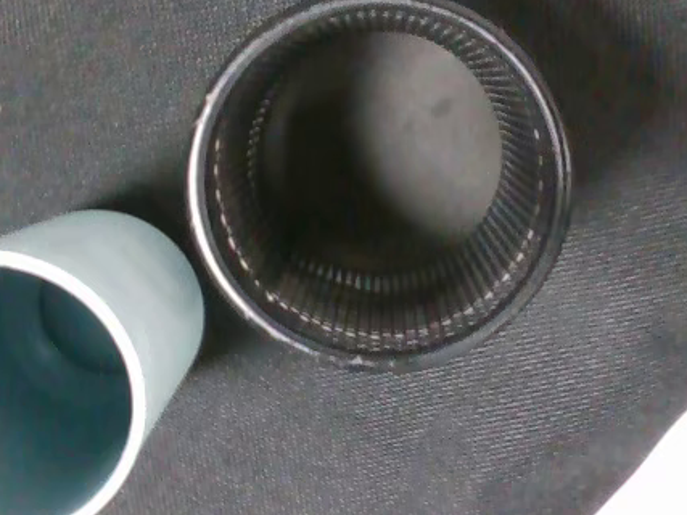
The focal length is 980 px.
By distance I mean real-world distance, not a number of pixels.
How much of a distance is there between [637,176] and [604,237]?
22mm

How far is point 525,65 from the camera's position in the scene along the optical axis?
216mm

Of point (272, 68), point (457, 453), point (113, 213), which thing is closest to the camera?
point (272, 68)

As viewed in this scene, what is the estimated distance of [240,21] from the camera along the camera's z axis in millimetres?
304

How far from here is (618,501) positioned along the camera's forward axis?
336 millimetres

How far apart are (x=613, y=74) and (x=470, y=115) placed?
0.05m

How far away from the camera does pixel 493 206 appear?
30.3 cm

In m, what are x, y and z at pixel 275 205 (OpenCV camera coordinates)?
(-0.021, -0.016, 0.305)

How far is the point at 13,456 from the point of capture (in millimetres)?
270

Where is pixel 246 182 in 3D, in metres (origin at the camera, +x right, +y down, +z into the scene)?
(-0.027, -0.021, 0.270)

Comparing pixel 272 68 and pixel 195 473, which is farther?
pixel 195 473

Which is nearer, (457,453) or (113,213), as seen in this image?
(113,213)

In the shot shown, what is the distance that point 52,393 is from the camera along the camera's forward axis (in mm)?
309

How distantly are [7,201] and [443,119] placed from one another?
0.471ft

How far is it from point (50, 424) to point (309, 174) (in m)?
0.11

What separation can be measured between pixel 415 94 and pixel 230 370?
0.361ft

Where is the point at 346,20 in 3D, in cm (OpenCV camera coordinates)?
(0.1, -5.7, 23.5)

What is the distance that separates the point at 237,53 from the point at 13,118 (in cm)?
12.6

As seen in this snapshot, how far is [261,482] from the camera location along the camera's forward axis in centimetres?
33.5

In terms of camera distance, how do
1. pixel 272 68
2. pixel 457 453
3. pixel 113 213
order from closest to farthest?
pixel 272 68 → pixel 113 213 → pixel 457 453

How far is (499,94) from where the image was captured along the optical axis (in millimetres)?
267

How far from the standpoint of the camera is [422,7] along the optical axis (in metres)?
0.21

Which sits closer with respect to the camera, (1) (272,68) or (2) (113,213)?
(1) (272,68)
